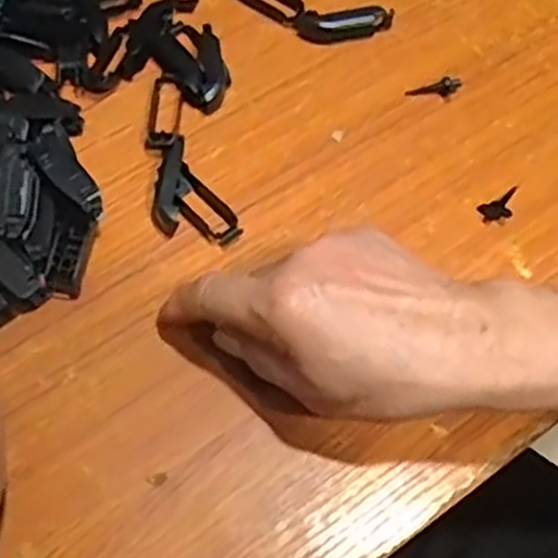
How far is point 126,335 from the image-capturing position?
1.263 ft

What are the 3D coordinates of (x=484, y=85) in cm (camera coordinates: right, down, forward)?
(12.1, -11.4, 46.0)

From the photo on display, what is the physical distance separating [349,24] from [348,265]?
8.02 inches

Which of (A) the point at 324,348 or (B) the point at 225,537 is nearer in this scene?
(A) the point at 324,348

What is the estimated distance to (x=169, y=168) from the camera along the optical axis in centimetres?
41.2

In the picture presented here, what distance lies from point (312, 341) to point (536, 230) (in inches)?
6.77

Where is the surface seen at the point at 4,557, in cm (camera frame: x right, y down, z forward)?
(-12.1, 12.3, 33.8)

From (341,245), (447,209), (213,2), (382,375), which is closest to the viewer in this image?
(382,375)

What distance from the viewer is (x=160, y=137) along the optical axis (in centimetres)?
42.8

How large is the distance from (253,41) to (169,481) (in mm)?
263

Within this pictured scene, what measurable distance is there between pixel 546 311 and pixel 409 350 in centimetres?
5.8

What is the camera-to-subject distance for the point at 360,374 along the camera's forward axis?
30.6 cm

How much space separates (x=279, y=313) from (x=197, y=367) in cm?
8.2

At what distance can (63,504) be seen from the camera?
1.143ft

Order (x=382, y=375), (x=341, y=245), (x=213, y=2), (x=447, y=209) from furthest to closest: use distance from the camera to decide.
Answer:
1. (x=213, y=2)
2. (x=447, y=209)
3. (x=341, y=245)
4. (x=382, y=375)

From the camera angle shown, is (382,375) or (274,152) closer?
(382,375)

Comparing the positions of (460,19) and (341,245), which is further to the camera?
(460,19)

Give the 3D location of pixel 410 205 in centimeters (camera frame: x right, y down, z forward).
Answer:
(7.2, -4.0, 42.4)

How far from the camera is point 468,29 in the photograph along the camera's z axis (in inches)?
18.80

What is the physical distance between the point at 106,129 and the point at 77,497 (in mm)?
206

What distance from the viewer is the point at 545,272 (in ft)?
1.334

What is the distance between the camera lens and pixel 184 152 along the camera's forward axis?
0.433 metres

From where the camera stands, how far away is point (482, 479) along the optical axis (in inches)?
14.27
